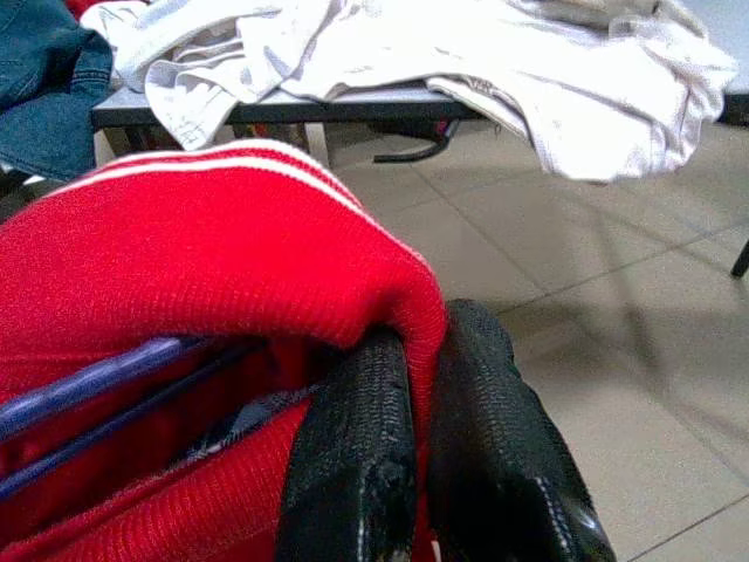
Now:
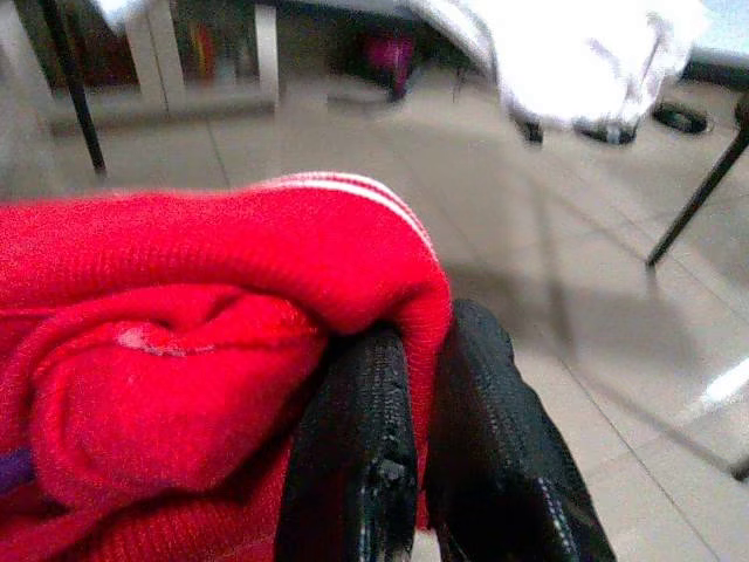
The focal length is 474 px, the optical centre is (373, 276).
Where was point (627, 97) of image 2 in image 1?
[667, 148]
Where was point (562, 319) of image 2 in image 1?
[645, 345]
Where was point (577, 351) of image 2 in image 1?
[666, 377]
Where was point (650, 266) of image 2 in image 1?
[735, 277]
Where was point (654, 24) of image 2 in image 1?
[681, 79]
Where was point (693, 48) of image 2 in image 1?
[726, 94]
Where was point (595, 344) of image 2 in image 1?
[686, 369]
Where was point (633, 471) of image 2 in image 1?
out of view
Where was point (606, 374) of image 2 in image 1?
[706, 400]
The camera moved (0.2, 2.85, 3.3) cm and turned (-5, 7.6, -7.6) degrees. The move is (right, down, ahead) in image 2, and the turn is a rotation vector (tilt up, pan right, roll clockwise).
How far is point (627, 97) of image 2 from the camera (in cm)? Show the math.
In image 1: (667, 148)
Lens distortion: small
Corrected for the turn = (667, 148) rotated by (5, -7.6, 7.6) degrees = (608, 148)
Shift in y = 148 - 97 = 51 px
Pixels from centre = 148 - 276 = -128 px
Depth = (focal length · move down - pixels from centre · move ahead) / shift = (474 · 2.85 - (-128) · 3.3) / 51 = (1350.9 - (-422.4)) / 51 = 1773.3 / 51 = 34.8 cm
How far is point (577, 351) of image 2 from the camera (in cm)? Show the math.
In image 1: (666, 377)
Lens distortion: small
Corrected for the turn = (666, 377) rotated by (5, -7.6, 7.6) degrees = (570, 360)
Shift in y = 360 - 351 = 9 px, too small to triangulate
Depth by eye ≈ 100.1 cm
